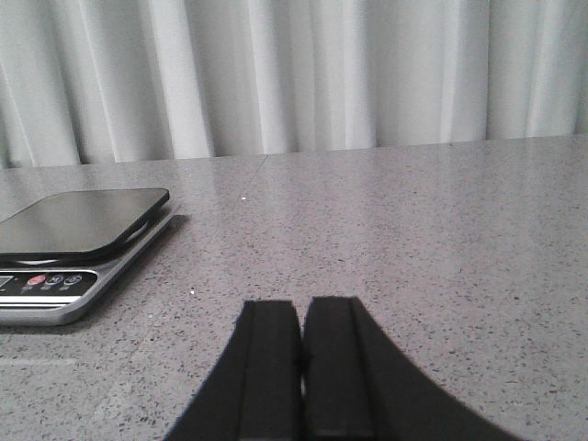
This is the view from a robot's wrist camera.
From where this photo was taken, how far away is point [517, 122]?
68.1 cm
I'd like the distance from the camera to point [98, 264].
35.4 cm
How far apart are point [47, 378] and point [276, 38] in real space, point to point?
54.8 cm
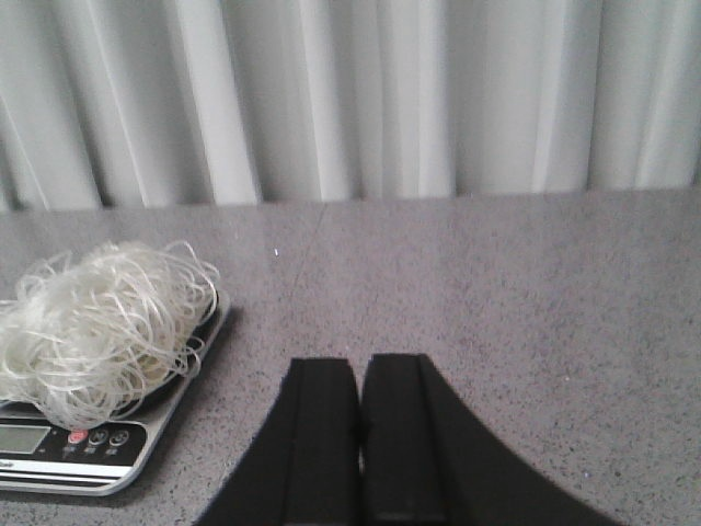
From where this photo was taken, how far away is point [625, 409]?
37.0 cm
I'd like the distance from the camera to point [410, 203].
69.8 cm
How far apart are point [625, 409] and point [156, 484] in real space, point to point?
31.5 cm
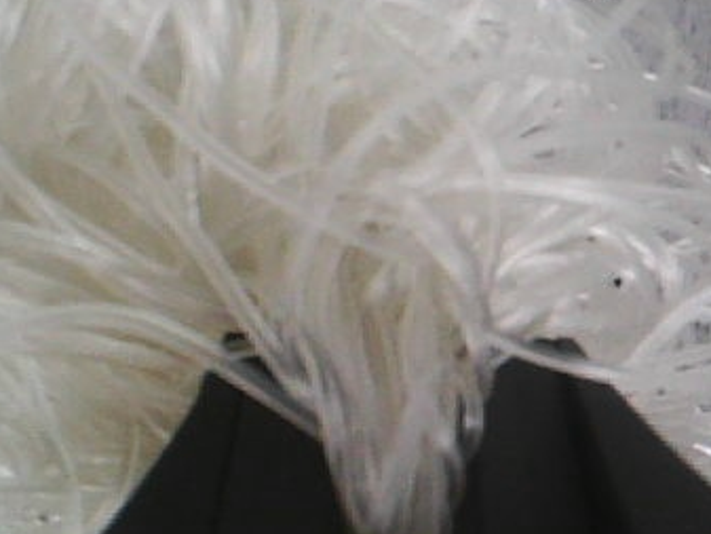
From where this photo was taken, how far away is point [138, 131]?
13.4 cm
I'd like the distance from the camera to point [123, 317].
12.7 cm
How far apart are point [342, 155] and point [161, 406] in real space, point to point?
3.8 cm
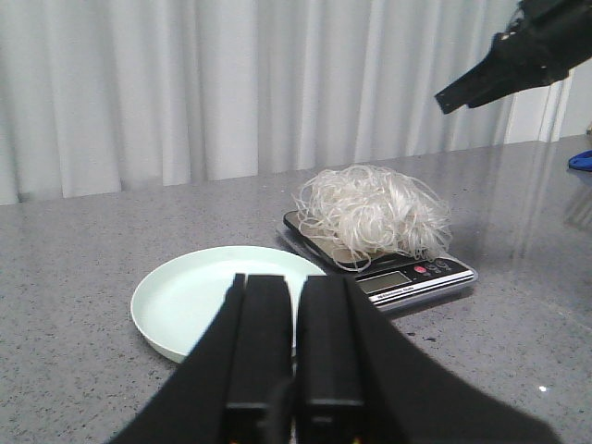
From where this photo was taken, how far away is point [395, 85]?
92.9 cm
I'd like the distance from the camera to point [37, 283].
46.3 cm
How far apart are point [17, 320] and point [37, 283] in real space, point to point?
6.4 cm
